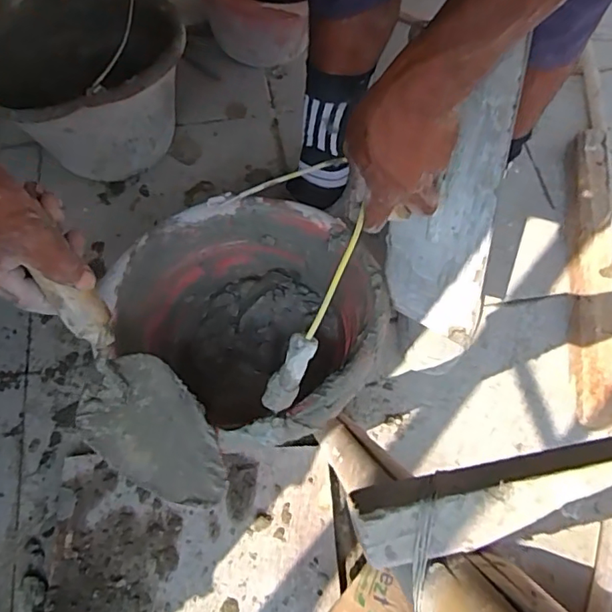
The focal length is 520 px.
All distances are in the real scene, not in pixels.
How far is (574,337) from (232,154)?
0.564m

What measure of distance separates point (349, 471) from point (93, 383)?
0.723 ft

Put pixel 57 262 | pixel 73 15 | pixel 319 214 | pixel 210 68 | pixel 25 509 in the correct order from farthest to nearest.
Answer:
pixel 210 68
pixel 73 15
pixel 25 509
pixel 319 214
pixel 57 262

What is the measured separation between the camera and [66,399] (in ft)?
2.271

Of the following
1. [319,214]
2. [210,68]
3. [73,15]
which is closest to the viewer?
[319,214]

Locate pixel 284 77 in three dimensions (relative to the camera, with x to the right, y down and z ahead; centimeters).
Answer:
(-3.8, -40.7, 89.8)

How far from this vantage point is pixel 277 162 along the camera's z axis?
0.835m

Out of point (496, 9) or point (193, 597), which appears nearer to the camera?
point (496, 9)

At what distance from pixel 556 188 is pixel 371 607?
0.639m

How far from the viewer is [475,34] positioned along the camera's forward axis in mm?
304

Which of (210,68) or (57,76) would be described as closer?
(57,76)

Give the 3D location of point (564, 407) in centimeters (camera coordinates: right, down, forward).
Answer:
(32.9, 12.7, 70.9)

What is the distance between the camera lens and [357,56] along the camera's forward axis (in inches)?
23.01

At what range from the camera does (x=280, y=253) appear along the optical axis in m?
0.638

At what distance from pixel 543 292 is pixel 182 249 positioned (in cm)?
51.1

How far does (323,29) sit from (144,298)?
1.208 ft

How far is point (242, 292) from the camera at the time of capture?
67.2cm

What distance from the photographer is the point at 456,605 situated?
0.716 ft

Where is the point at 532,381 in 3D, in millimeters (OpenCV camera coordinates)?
(294, 95, 717)

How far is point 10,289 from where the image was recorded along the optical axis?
37.5 cm

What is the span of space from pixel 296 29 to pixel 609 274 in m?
0.572

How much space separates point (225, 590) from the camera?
609mm

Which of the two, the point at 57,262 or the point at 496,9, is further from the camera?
the point at 57,262
